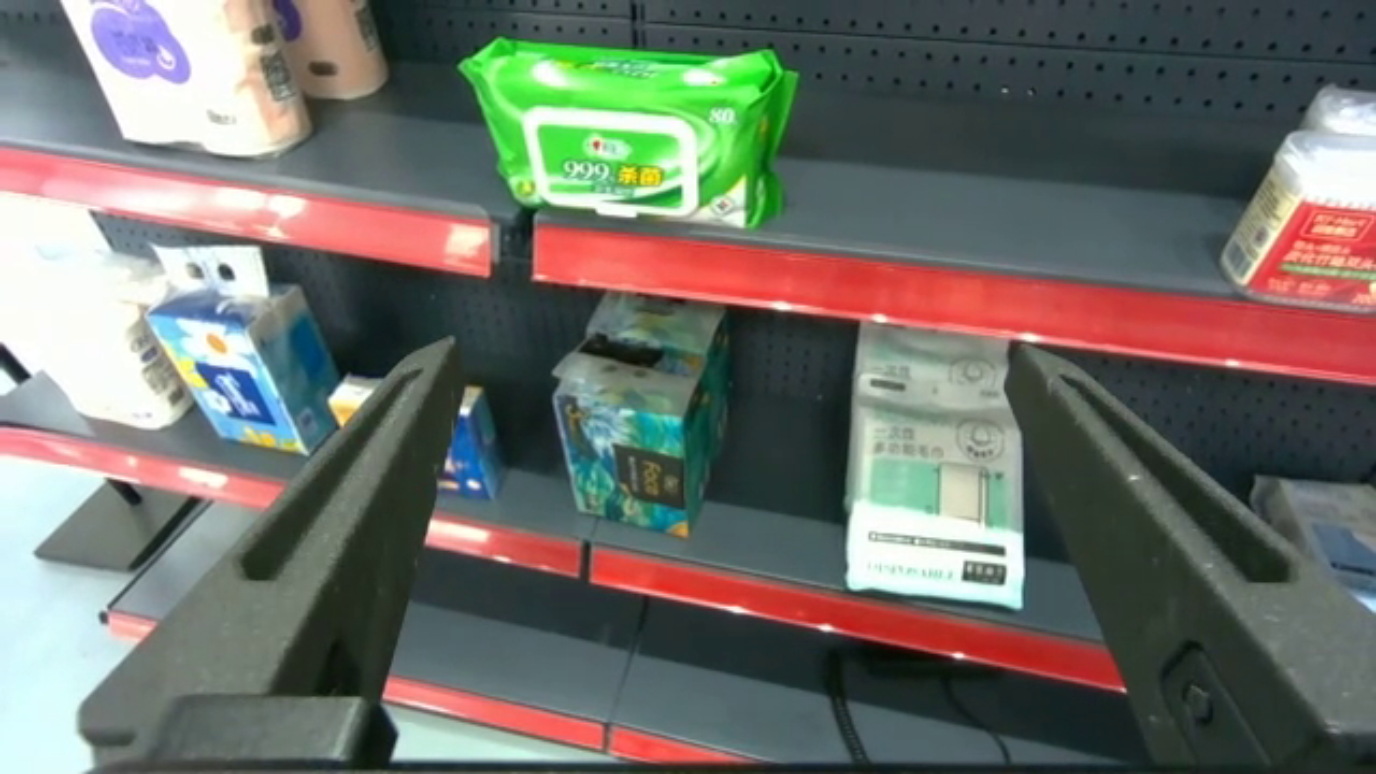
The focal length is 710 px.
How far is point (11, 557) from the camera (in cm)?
132.5
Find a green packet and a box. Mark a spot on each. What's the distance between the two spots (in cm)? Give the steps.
Green packet: pixel (637, 132), depth ≈ 43.0 cm
Box: pixel (237, 330), depth ≈ 70.5 cm
Gap in the image plane ≈ 43.5 cm
Depth gap = 70.5 − 43.0 = 27.5 cm
Straight-line distance = √(gap in the image plane² + depth gap²) = √(43.5² + 27.5²) = 51.5 cm
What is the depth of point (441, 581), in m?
1.085
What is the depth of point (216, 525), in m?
1.181
